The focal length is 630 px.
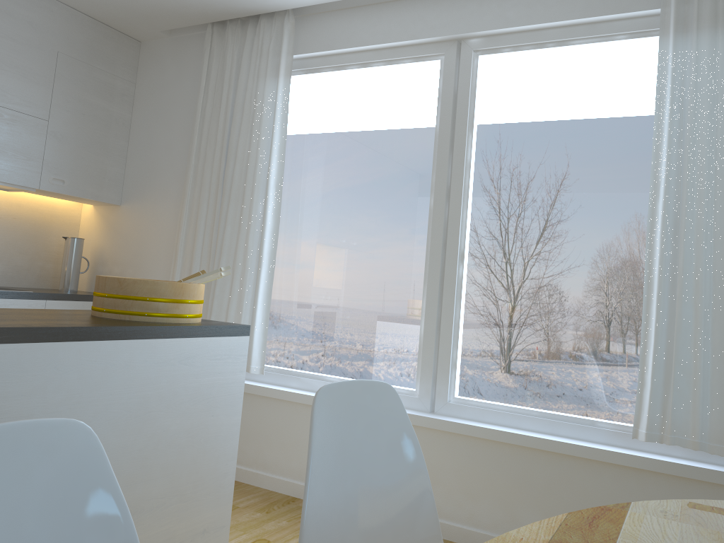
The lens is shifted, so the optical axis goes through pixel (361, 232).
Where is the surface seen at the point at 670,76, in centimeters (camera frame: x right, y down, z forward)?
(131, -66, 265)

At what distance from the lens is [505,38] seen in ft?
10.3

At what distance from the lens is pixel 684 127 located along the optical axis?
2.62 meters

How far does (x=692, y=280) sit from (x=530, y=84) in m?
1.20

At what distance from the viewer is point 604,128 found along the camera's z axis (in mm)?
2902

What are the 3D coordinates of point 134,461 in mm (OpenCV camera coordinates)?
(-679, 685, 1868)

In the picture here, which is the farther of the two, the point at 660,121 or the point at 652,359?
the point at 660,121

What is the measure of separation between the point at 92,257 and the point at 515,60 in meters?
3.06

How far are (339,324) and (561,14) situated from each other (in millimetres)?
1937

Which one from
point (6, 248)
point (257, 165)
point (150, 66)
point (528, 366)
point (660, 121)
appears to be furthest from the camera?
point (150, 66)

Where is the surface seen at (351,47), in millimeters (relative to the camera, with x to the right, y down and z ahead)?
(-62, -1036, 3516)

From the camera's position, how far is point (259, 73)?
3.70 metres

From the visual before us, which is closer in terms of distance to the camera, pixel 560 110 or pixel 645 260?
pixel 645 260

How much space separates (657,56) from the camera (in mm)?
2832

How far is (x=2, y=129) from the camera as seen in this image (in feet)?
11.5

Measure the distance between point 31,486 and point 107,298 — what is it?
1.34 m

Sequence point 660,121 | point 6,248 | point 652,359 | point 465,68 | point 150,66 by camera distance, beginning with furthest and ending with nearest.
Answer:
1. point 150,66
2. point 6,248
3. point 465,68
4. point 660,121
5. point 652,359

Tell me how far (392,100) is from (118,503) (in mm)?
2832

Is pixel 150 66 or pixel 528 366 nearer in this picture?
pixel 528 366

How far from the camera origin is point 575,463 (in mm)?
2695

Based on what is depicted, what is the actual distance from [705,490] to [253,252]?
7.97ft

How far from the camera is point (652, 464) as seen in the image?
8.25 ft

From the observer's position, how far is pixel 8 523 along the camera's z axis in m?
0.79
